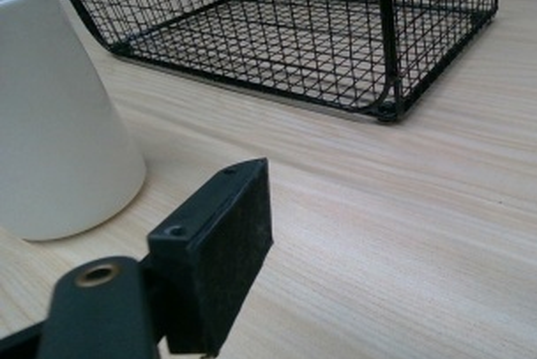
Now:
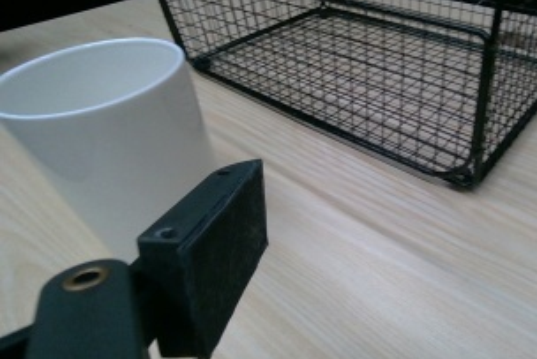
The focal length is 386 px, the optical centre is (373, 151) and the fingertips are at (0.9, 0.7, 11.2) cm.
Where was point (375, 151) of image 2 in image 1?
[299, 100]
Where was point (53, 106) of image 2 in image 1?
out of view
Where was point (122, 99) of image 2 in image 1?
out of view
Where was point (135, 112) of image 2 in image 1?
out of view
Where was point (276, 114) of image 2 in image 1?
[199, 83]
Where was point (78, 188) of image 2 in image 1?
out of view
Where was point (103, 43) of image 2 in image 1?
out of view
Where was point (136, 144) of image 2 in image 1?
out of view
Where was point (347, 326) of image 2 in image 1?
[276, 261]
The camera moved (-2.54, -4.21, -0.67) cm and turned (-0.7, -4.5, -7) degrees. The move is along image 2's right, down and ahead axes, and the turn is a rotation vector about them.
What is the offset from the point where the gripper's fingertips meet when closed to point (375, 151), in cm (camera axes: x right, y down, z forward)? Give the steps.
In image 1: (299, 100)
Lens distortion: small
With the camera's turn undone = (299, 100) rotated by (0.7, 4.5, 7) degrees = (337, 89)
Disparity in y = 89 - 151 = -62 px
Pixels from centre = 89 - 151 = -62 px
Depth = (focal length · move down - pixels from centre · move ahead) / disparity = (386 · (-4.21) - (-62) · (-0.67)) / (-62) = (-1625.06 - 41.54) / (-62) = -1666.6 / (-62) = 26.9 cm
Right of the camera = (x - centre x) · depth / focal length = (375 - 373) · 26.9 / 386 = 0.1 cm
Down from the camera = (y - centre y) · depth / focal length = (151 - 151) · 26.9 / 386 = 0.0 cm
From the fingertips = (right, down, depth) - fingertips = (0.1, 0.0, 26.9) - (0.9, 0.7, 11.2) = (-0.8, -0.7, 15.7) cm
If I closed now, would that point be between the fingertips? no
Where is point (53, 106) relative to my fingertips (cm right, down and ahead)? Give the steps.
In image 1: out of view, so can't triangulate
Estimated depth ≈ 17.7 cm
Right of the camera ≈ -14.9 cm
Down from the camera ≈ -2.1 cm
From the fingertips = (right, down, depth) - fingertips = (-14.9, -2.1, 17.7) - (0.9, 0.7, 11.2) = (-15.8, -2.8, 6.5) cm
If I closed now, would that point be between the fingertips? no
